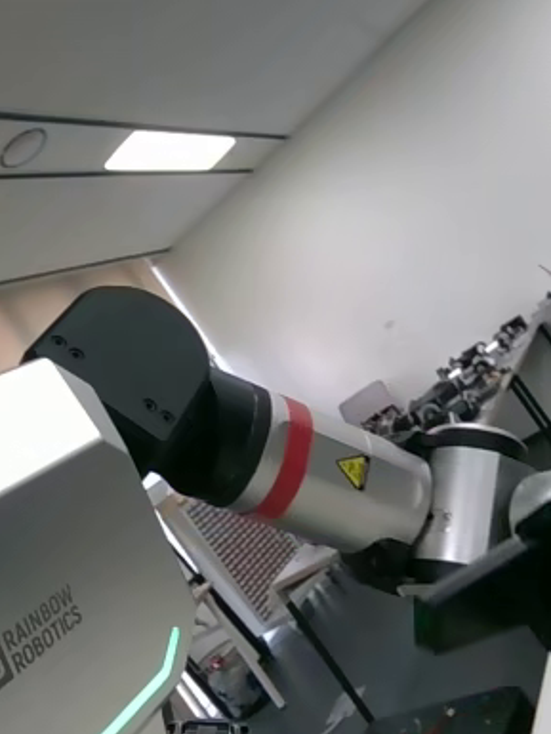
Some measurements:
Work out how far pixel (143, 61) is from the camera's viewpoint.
141.0 in
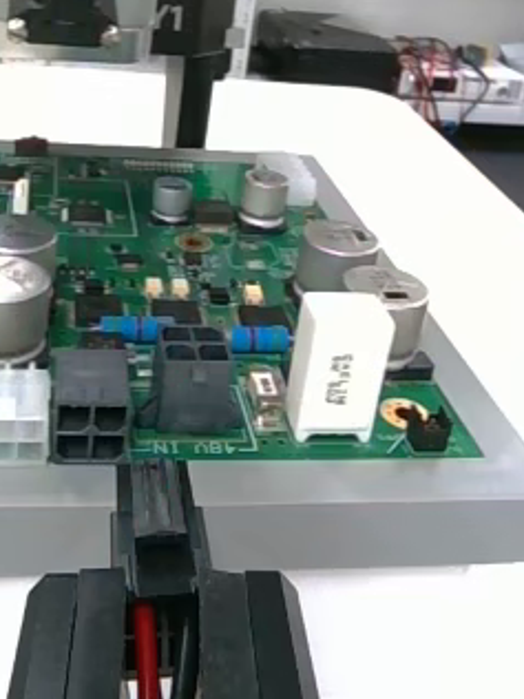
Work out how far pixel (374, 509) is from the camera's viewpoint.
6.1 in
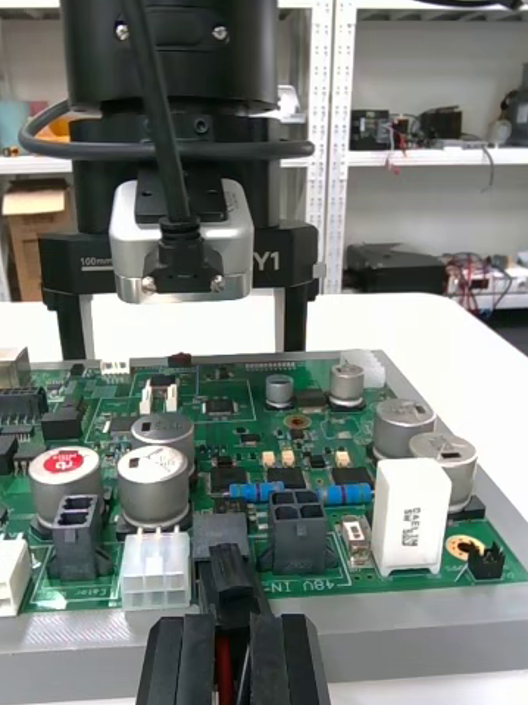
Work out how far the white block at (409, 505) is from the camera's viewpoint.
5.1 in
